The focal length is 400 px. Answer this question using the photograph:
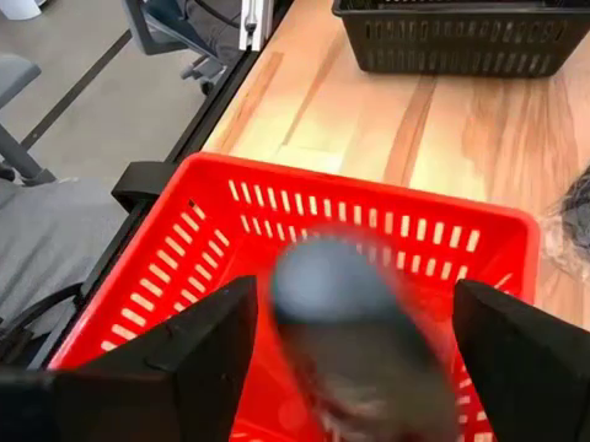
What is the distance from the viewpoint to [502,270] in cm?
15.0

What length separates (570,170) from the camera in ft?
0.696

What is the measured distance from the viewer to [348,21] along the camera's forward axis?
0.251m

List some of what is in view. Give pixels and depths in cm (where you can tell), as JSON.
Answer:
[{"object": "grey puck", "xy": [336, 313]}, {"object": "red tray", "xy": [293, 221], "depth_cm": 19.5}]

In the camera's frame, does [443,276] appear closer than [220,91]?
Yes

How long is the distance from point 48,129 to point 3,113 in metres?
0.278

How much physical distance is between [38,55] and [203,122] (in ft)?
6.378

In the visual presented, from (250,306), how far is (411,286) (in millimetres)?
116

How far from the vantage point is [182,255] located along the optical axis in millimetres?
191

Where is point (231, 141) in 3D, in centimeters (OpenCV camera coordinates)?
(-4.3, -5.5, 27.8)

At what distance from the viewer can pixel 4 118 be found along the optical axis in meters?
1.581

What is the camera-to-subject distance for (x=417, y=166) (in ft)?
0.770

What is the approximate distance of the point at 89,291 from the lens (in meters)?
0.231

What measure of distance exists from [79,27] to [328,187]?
85.42 inches

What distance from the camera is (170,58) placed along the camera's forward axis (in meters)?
1.588

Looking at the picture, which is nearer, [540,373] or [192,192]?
[540,373]

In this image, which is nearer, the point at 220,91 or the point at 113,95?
the point at 220,91

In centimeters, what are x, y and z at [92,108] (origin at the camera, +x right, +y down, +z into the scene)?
(-74.1, -41.4, 150.5)
